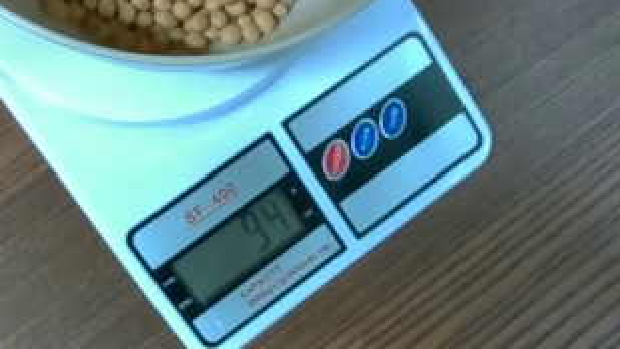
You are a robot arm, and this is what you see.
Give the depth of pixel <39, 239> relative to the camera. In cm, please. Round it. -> 25 cm
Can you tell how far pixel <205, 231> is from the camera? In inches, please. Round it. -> 10 in
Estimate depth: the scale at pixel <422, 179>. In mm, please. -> 269 mm
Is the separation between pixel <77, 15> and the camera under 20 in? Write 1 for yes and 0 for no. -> 1
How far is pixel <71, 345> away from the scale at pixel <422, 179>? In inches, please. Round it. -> 6 in
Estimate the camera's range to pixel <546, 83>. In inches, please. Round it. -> 12 in
